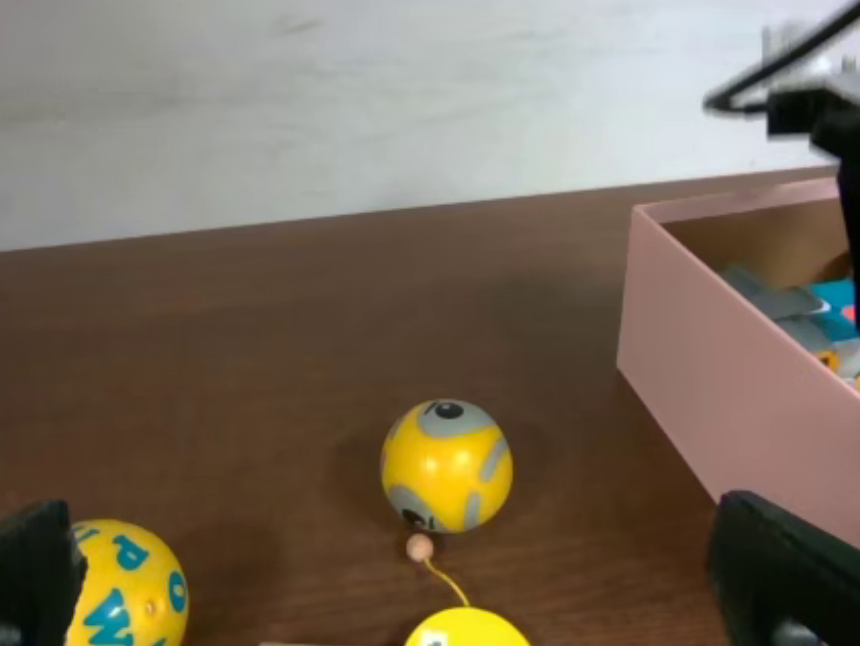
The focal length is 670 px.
Exercise: find the lateral displacement from the fingertips to the ball near (x=446, y=456). Report lengths in mm. Should be 19mm right.
Compute the distance along the gripper's forward axis from the finger tips to the ball near (x=446, y=456). Report lengths in mm. Close to 143mm.
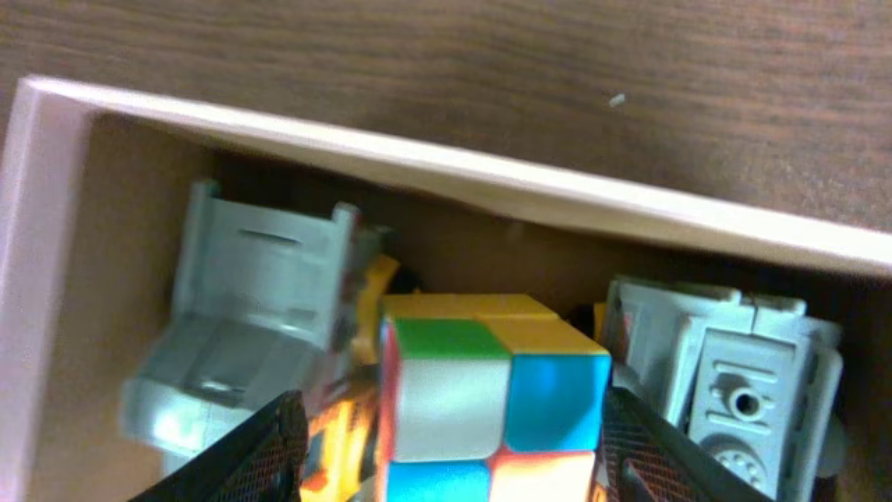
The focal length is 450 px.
Exercise: find the lateral displacement from the fingertips to the coloured puzzle cube near (x=494, y=374). Report lengths in mm. Should be 11mm right.
Compute the distance along the gripper's forward axis from the finger tips to the coloured puzzle cube near (x=494, y=374). Report lengths in mm. Close to 6mm.
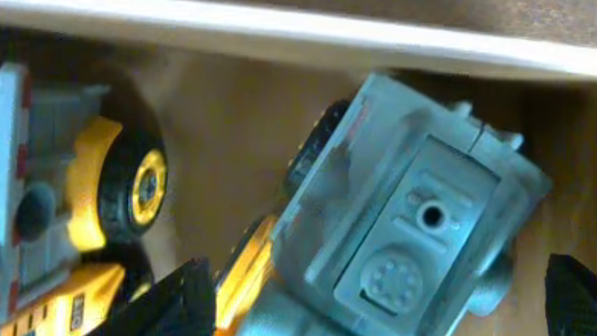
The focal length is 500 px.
Exercise: find the lateral displacement from the fingertips to the toy truck near (x=26, y=184). Report lengths in mm. Should be 76mm left.
Compute the distance along the gripper's forward axis from the finger tips to the toy truck near (x=26, y=184). Report lengths in mm. Close to 20mm.
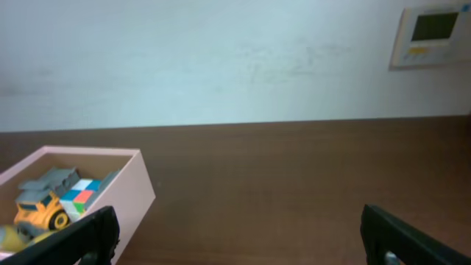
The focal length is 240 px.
Exercise: find the lateral displacement from the fingertips to the box near (x=128, y=194). Report lengths in mm. Should be 155mm left.
Compute the distance along the gripper's forward axis from the finger tips to the box near (x=128, y=194). Report lengths in mm. Close to 205mm.
